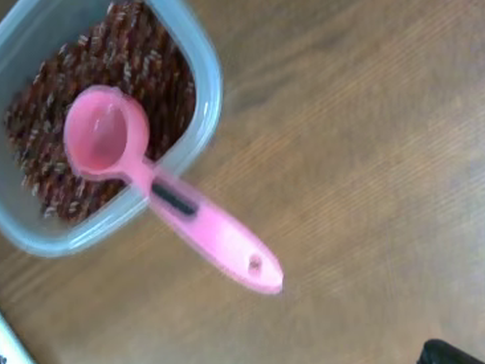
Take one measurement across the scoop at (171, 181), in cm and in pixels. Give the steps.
Physical span ≈ 14.6 cm
Opposite edges: (69, 111), (264, 244)
Apparent span = √((264 - 69)² + (244 - 111)²) = 236 px
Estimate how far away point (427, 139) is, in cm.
24.1
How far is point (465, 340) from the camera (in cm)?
25.7
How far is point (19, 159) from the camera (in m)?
0.274
